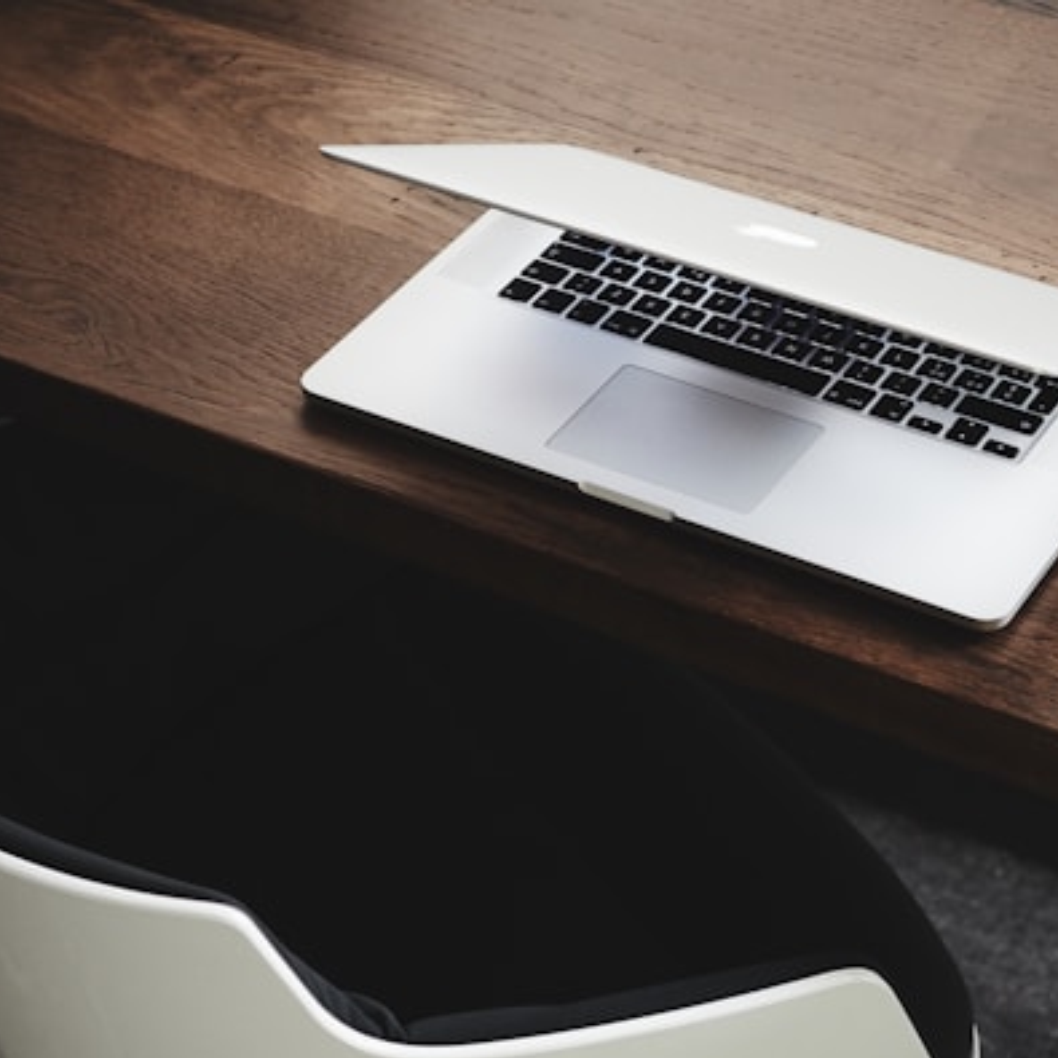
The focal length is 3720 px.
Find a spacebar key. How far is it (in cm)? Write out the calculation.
Position in the image: (737, 360)
Edge pixels: (646, 333), (826, 384)
Span in pixels = √((826 - 646)² + (384 - 333)²) = 187 px
Real span ≈ 8.3 cm
Depth = focal length × real span / span in pixels = 3720 × 8.3 / 187 = 165.1 cm
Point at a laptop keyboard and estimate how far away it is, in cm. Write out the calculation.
Position in the image: (796, 344)
Edge pixels: (523, 269), (1048, 419)
Span in pixels = √((1048 - 523)² + (419 - 269)²) = 546 px
Real span ≈ 24.3 cm
Depth = focal length × real span / span in pixels = 3720 × 24.3 / 546 = 165.6 cm
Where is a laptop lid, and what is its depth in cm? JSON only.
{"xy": [788, 255], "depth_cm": 155.6}
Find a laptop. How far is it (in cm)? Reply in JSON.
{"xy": [762, 370], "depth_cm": 164.3}
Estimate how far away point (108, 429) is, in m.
1.655
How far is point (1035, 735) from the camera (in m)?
1.495
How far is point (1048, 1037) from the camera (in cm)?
219.1
